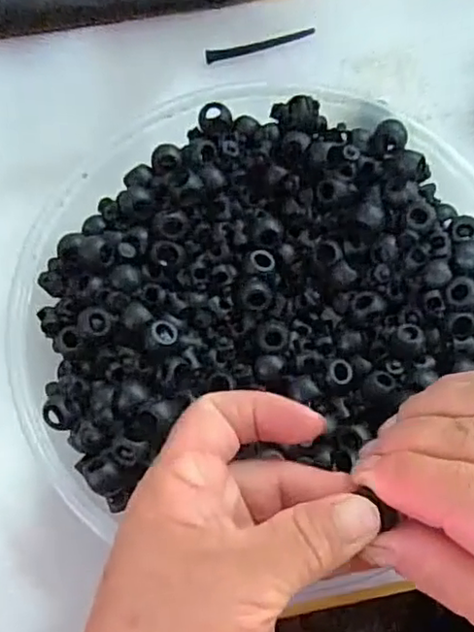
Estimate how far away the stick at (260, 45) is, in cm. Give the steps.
Opposite edges: (204, 58), (314, 34)
Physical span ~ 6.3 cm
Apparent span = sqrt((314 - 204)**2 + (58 - 34)**2) = 113 px
Focal length ~ 640 px
Distance from the camera = focal length * physical span / apparent span = 640 * 6.3 / 113 = 35.7 cm
